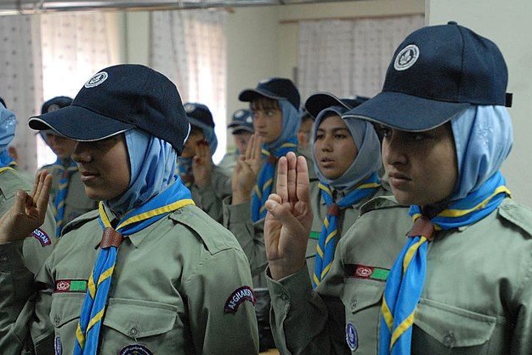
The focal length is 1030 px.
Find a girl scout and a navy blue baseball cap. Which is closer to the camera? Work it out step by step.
Girl scout: pixel (65, 173), depth: about 394.0 cm
Navy blue baseball cap: pixel (437, 79), depth: about 172.6 cm
Comparison: 172.6 < 394.0
Closer to the camera: navy blue baseball cap
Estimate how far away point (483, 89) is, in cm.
172.5
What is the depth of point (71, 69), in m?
5.73
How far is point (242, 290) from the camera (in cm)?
194.9
